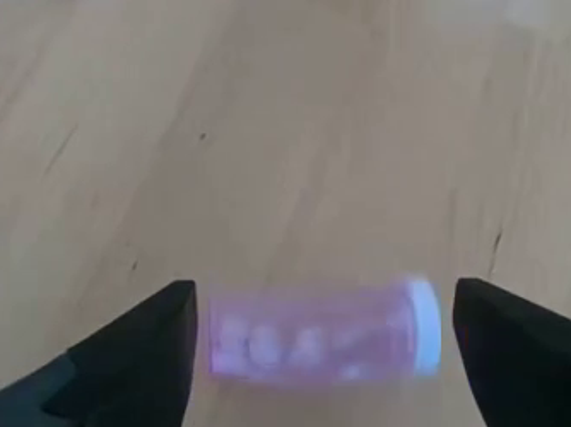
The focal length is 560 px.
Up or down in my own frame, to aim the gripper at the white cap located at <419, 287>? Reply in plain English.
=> To aim directly at the white cap located at <419, 287>, the end effector must shift, in its own frame, down.
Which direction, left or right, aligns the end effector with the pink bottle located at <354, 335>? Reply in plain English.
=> The pink bottle located at <354, 335> lies to the gripper's right.
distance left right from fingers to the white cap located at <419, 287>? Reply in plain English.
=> I need to move sideways to line up with the white cap located at <419, 287>, and the move is 3.5cm right.
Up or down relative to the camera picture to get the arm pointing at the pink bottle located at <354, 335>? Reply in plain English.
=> Judging by the wrist camera, the tool tip reaches alignment with the pink bottle located at <354, 335> by moving down.
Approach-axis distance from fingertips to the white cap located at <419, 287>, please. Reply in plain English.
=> The forward distance from the fingertips along the gripper's axis to the white cap located at <419, 287> is 5.9cm.
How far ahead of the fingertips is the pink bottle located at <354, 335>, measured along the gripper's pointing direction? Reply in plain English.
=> Along the gripper's pointing direction, the pink bottle located at <354, 335> lies ahead of the fingertips by 4.7cm.
